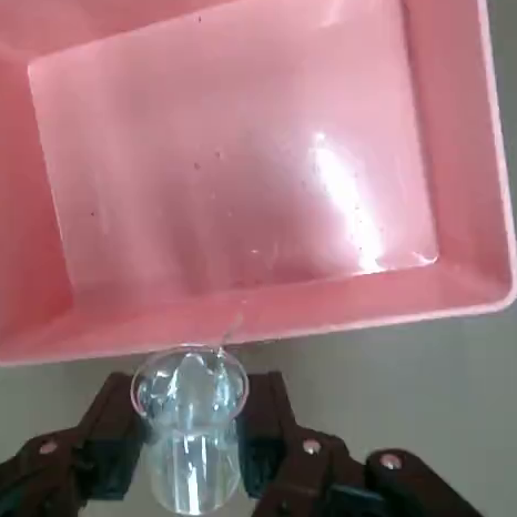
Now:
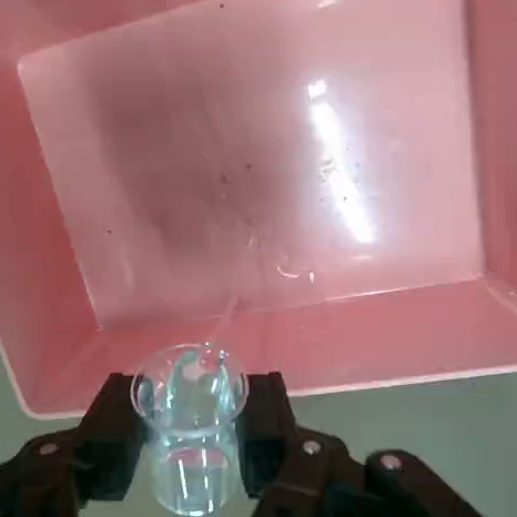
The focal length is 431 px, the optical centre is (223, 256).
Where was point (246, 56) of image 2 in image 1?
[218, 59]
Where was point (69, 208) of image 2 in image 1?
[59, 192]
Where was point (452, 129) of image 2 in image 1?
[398, 122]
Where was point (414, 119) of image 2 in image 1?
[364, 113]
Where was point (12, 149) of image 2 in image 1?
[12, 130]
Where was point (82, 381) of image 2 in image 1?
[47, 339]
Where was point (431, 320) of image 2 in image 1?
[379, 290]
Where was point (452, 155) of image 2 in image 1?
[400, 146]
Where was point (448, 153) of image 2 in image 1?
[397, 144]
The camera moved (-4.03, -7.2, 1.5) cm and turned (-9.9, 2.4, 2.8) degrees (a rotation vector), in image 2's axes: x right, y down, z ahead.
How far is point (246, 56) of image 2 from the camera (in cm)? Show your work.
Same point in image 1: (218, 59)
Lens distortion: small
Without the rotation = (218, 59) rotated by (9.9, -2.4, -2.8) degrees = (186, -39)
Parallax in y = -39 - 56 = -95 px
Pixels from centre = -39 - 256 = -295 px
Depth = (focal length * move down - pixels from centre * move ahead) / parallax = (431 * (-7.2) - (-295) * 1.5) / (-95) = (-3103.2 - (-442.5)) / (-95) = -2660.7 / (-95) = 28.0 cm
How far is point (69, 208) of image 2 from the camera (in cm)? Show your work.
Same point in image 1: (59, 192)
Lens distortion: small
Without the rotation = (59, 192) rotated by (9.9, -2.4, -2.8) degrees = (26, 120)
Parallax in y = 120 - 208 = -88 px
Pixels from centre = 120 - 256 = -136 px
Depth = (focal length * move down - pixels from centre * move ahead) / parallax = (431 * (-7.2) - (-136) * 1.5) / (-88) = (-3103.2 - (-204)) / (-88) = -2899.2 / (-88) = 32.9 cm
